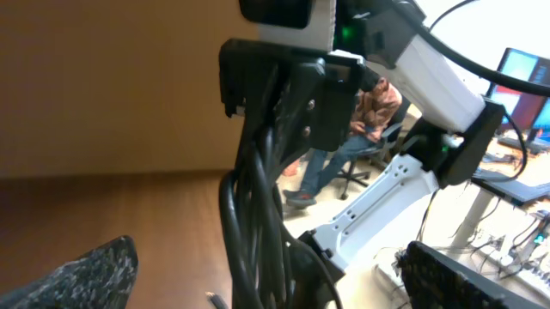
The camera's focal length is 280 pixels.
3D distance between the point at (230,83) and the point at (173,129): 67.5cm
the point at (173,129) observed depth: 82.3cm
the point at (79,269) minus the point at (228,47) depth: -11.4cm
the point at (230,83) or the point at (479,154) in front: the point at (230,83)
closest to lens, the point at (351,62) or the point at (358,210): the point at (351,62)
